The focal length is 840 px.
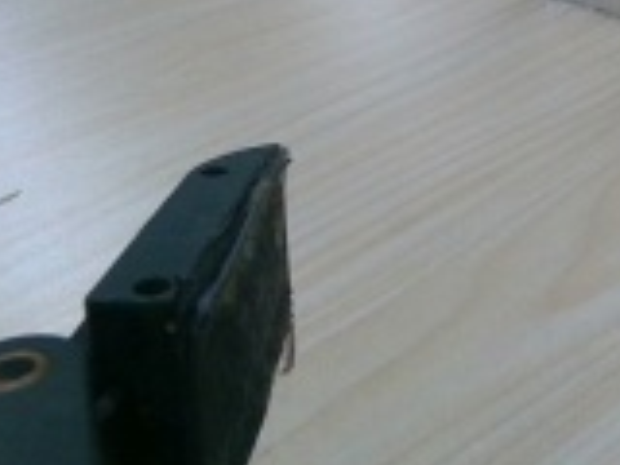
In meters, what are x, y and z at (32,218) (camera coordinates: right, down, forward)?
(-0.082, -0.005, 0.271)

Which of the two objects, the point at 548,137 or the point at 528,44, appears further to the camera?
the point at 528,44

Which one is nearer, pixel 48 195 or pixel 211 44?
pixel 48 195

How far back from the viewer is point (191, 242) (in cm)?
8.1

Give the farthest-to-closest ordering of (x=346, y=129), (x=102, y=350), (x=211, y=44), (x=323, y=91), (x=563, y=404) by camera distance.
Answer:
1. (x=211, y=44)
2. (x=323, y=91)
3. (x=346, y=129)
4. (x=563, y=404)
5. (x=102, y=350)

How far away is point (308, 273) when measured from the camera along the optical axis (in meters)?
0.228

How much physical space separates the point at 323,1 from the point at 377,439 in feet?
0.764

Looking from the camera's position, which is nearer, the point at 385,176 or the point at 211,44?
the point at 385,176

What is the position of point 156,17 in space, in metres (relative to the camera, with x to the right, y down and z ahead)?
(-0.067, -0.096, 0.381)

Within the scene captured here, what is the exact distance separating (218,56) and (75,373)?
0.279 m

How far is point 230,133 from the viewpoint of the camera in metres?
0.290

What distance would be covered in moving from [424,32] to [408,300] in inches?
5.85

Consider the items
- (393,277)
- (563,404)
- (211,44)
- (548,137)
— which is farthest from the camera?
(211,44)

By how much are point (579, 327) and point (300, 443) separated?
0.069m

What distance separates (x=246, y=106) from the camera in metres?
0.302

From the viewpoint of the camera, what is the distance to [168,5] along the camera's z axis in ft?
1.278

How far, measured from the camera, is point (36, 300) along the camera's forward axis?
240 millimetres

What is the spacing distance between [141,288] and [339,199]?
0.177 m

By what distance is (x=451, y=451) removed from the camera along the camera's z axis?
0.579ft

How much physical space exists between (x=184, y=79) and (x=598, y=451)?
218 mm

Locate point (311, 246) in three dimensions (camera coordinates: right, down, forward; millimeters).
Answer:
(1, 3, 236)

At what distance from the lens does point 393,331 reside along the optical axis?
206 millimetres

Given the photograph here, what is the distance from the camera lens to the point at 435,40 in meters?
0.320
